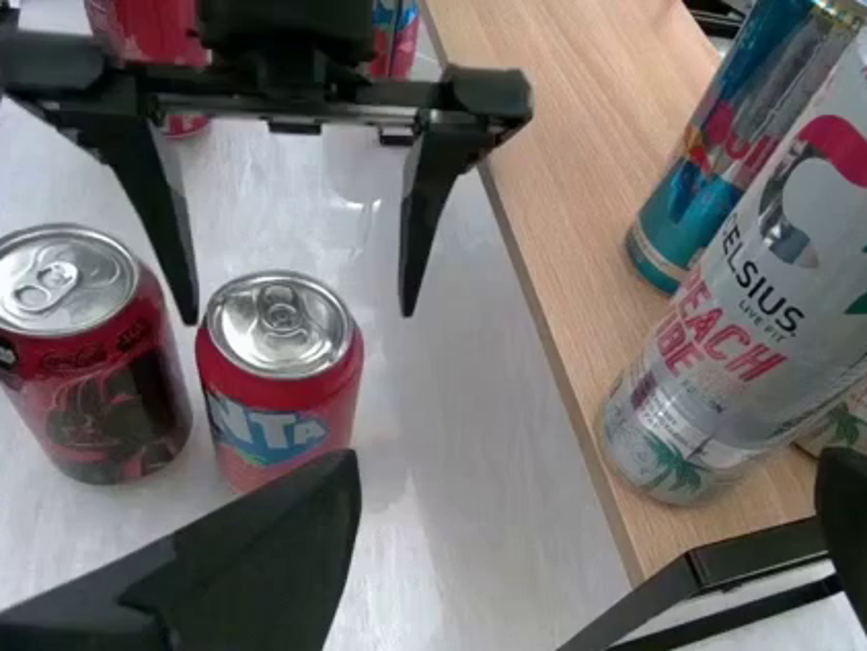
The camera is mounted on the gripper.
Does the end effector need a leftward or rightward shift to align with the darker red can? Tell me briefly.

Relative to my fingers, the darker red can is on my left.

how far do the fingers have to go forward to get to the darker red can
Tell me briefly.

To be level with the darker red can, the gripper must still advance 130 millimeters.

